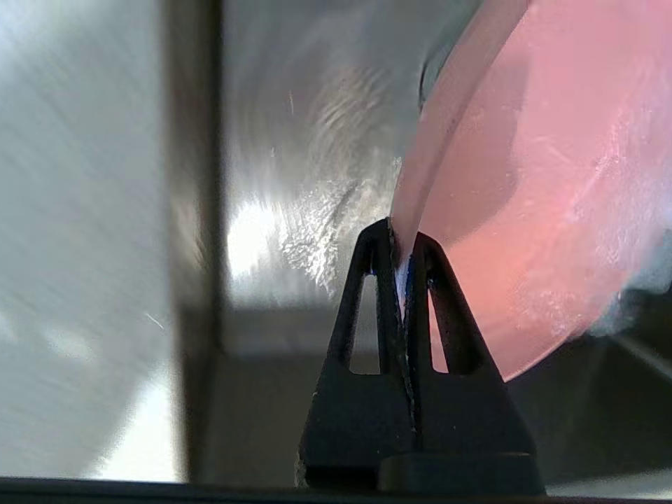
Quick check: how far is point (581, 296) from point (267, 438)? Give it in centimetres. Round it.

25cm

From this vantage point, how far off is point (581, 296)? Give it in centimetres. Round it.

19cm

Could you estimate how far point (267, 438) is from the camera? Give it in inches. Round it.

14in

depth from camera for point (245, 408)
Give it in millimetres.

380mm

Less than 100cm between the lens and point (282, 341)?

yes

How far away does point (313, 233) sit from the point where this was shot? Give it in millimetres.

471mm

